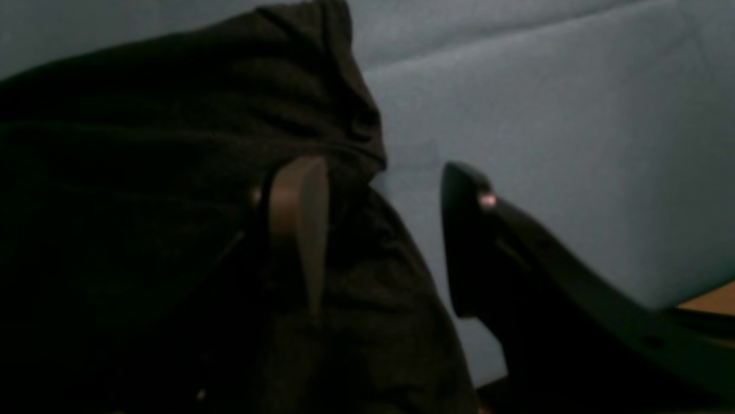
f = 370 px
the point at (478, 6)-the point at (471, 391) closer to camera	the point at (471, 391)
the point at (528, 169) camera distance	19.2 centimetres
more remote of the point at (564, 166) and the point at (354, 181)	the point at (564, 166)
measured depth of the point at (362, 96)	16.9 centimetres
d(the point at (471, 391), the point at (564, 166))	12.6 centimetres
